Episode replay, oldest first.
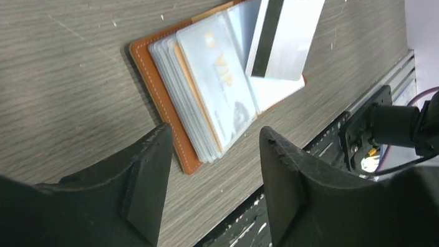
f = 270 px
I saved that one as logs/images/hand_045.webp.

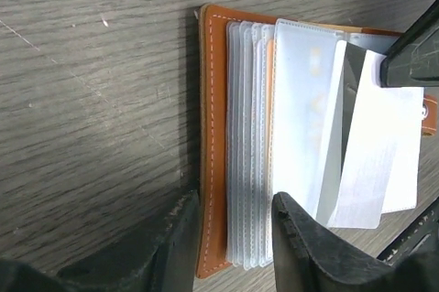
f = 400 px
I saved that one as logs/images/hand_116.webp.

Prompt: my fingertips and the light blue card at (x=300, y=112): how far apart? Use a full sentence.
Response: From the end effector fingertips to the light blue card at (x=300, y=112) it is 0.043 metres.

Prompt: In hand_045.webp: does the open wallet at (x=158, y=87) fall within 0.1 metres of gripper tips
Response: yes

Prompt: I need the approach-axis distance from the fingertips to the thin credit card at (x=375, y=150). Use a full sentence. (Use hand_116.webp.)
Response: The axial distance from the jaws to the thin credit card at (x=375, y=150) is 0.041 metres.

